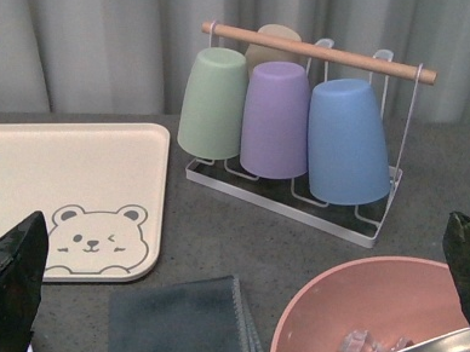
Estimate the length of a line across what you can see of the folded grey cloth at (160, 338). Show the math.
Real size ≈ 12.4 cm
Edge pixels: (108, 338), (258, 338)
Apparent size = 258 − 108 = 150 px
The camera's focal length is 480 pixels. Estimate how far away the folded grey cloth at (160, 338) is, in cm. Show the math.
Depth = focal length × real size ÷ apparent size = 480 × 12.4 ÷ 150 = 39.7 cm
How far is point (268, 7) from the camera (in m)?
0.677
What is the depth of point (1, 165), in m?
0.621
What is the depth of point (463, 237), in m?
0.094
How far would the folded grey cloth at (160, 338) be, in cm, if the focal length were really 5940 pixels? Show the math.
Depth = focal length × real size ÷ apparent size = 5940 × 12.4 ÷ 150 = 491.0 cm
